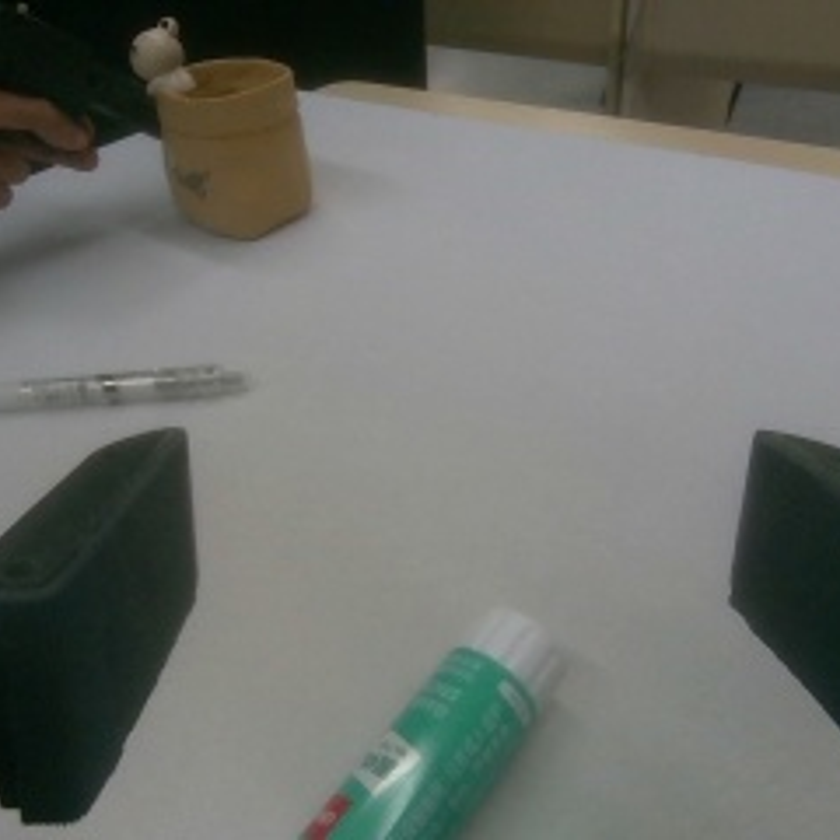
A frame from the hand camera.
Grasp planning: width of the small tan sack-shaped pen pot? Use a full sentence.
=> The physical width of the small tan sack-shaped pen pot comes out to 0.073 m.
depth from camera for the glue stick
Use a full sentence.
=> The distance between the lens and the glue stick is 0.152 m.
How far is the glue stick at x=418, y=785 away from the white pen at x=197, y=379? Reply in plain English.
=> Straight-line distance, the glue stick at x=418, y=785 to the white pen at x=197, y=379: 0.198 m.
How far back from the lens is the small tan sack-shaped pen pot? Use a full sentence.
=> By my estimate, the small tan sack-shaped pen pot is 0.383 m from the camera.
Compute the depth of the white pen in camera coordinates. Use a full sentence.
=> The camera depth at the white pen is 0.307 m.
